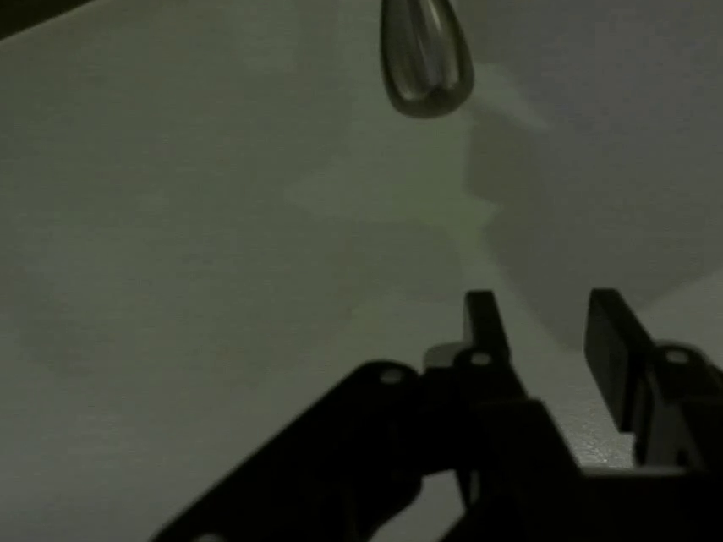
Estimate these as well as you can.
Looking through the camera, the handle at x=426, y=62 is about 17.7 centimeters away.
Between the spot at pixel x=323, y=132 and the handle at x=426, y=62, the distance is 16.6 centimeters.
Looking through the camera, the spot at pixel x=563, y=86 is about 29.3 centimeters away.
A string stretched from the spot at pixel x=572, y=153 to the spot at pixel x=335, y=192 would measure 12.6 centimeters.
The spot at pixel x=719, y=386 lies at a distance from the spot at pixel x=694, y=130 of about 21.1 centimeters.
In this image, the depth of the spot at pixel x=1, y=310 is roughly 41.2 centimeters.
The photo places the spot at pixel x=335, y=192 at a depth of 34.0 centimeters.
The distance from the camera to the spot at pixel x=323, y=132 is 33.8 centimeters.
